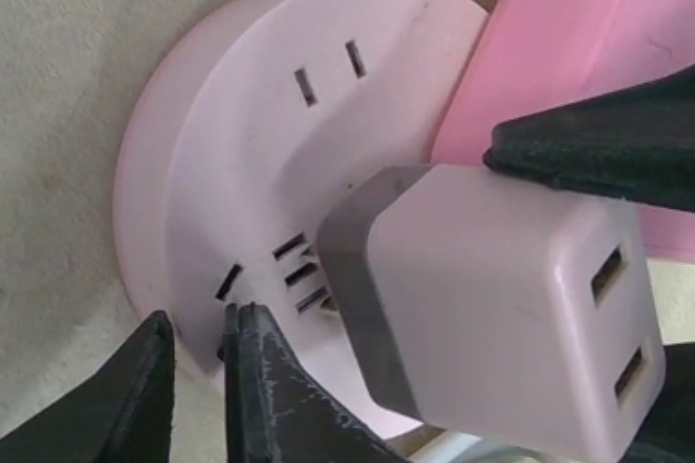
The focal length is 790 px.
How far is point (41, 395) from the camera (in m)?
0.167
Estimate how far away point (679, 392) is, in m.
0.123
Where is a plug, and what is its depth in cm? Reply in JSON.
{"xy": [482, 265], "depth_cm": 10.8}
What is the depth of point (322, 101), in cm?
15.3
